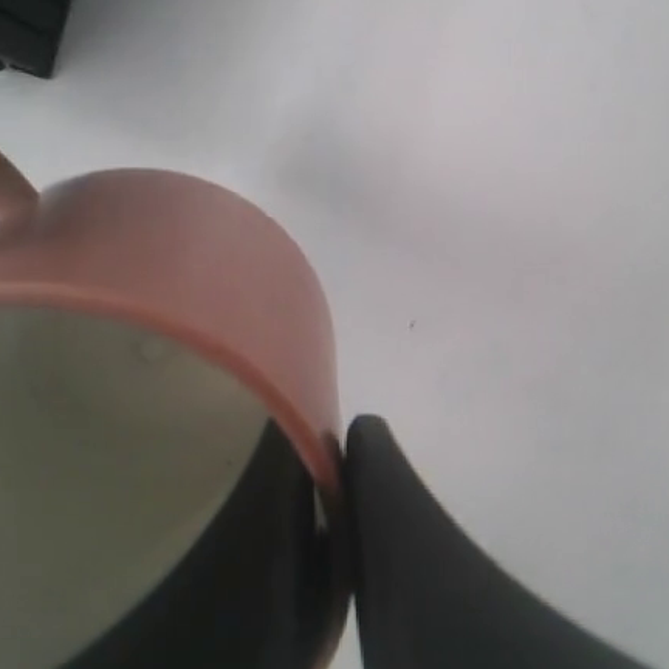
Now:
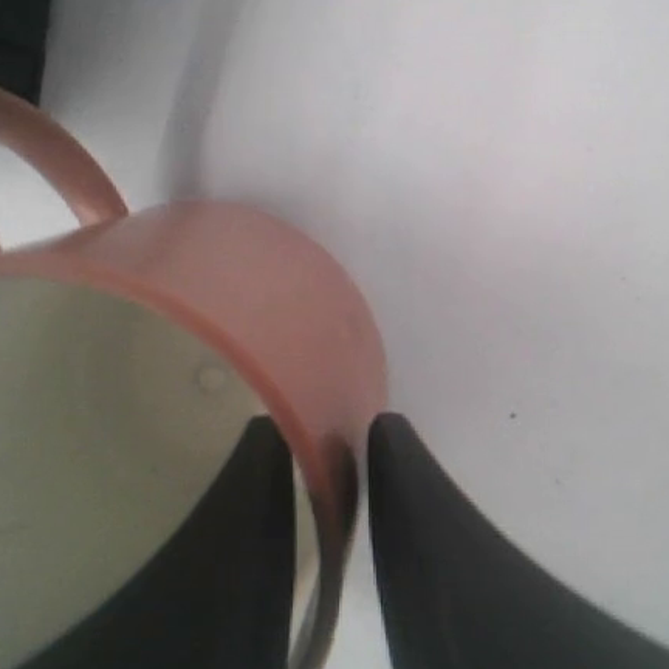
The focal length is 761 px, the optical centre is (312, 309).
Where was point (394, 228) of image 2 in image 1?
[337, 174]
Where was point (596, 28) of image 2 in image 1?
[494, 42]
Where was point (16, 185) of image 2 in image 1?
[41, 113]
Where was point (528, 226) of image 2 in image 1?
[436, 182]
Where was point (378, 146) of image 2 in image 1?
[331, 111]
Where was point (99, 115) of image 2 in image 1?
[116, 65]
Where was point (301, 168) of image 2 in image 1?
[271, 122]
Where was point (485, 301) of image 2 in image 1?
[401, 236]
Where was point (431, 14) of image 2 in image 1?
[377, 18]
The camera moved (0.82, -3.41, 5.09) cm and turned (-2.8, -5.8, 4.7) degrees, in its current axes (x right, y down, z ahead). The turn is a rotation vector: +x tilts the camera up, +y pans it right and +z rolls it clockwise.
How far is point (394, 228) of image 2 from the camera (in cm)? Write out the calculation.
In image 1: (337, 174)
Lens distortion: small
Corrected for the turn = (337, 174) rotated by (2.8, 5.8, -4.7) degrees = (402, 129)
Disparity in y = 129 - 228 = -99 px
Pixels from centre = 129 - 309 = -180 px
Depth = (focal length · move down - pixels from centre · move ahead) / disparity = (761 · (-3.41) - (-180) · 5.09) / (-99) = (-2595.01 - (-916.2)) / (-99) = -1678.81 / (-99) = 17.0 cm
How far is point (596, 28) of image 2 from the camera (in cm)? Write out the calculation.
In image 1: (494, 42)
Lens distortion: small
Corrected for the turn = (494, 42) rotated by (2.8, 5.8, -4.7) degrees = (557, -27)
Disparity in y = -27 - 28 = -55 px
Pixels from centre = -27 - 309 = -336 px
Depth = (focal length · move down - pixels from centre · move ahead) / disparity = (761 · (-3.41) - (-336) · 5.09) / (-55) = (-2595.01 - (-1710.24)) / (-55) = -884.77 / (-55) = 16.1 cm
